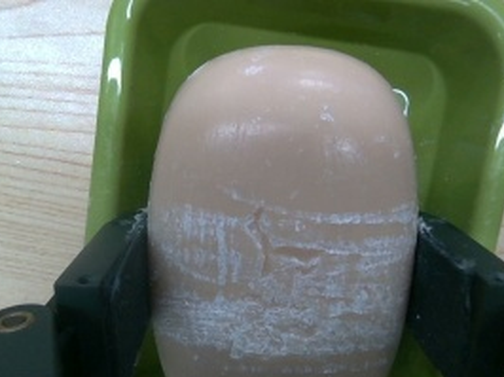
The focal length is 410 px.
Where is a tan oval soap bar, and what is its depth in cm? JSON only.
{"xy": [285, 205], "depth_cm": 7.0}
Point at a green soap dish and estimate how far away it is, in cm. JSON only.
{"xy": [446, 46], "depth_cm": 9.7}
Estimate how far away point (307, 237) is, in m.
0.07
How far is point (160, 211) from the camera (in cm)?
7.6
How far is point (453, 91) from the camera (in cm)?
10.3
